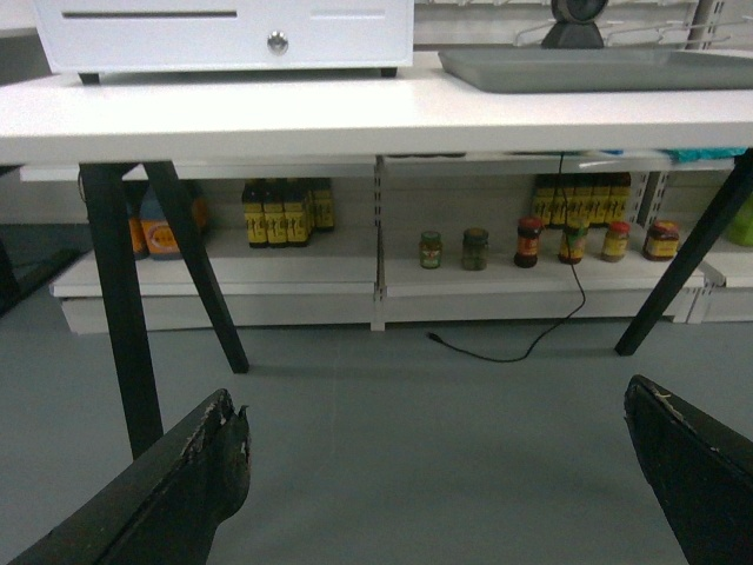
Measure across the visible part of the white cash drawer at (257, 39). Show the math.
Physical size ≈ 39.4 cm
Opposite edges: (40, 39), (412, 39)
Size in the image = 412 − 40 = 372 px
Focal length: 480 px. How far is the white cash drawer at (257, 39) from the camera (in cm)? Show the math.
Distance from the camera = focal length × physical size / size in the image = 480 × 39.4 / 372 = 50.8 cm
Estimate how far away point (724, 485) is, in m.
0.076
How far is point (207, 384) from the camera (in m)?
1.206
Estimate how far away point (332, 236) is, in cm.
156.9
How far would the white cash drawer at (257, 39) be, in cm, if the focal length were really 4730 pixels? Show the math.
Distance from the camera = focal length × physical size / size in the image = 4730 × 39.4 / 372 = 501.0 cm
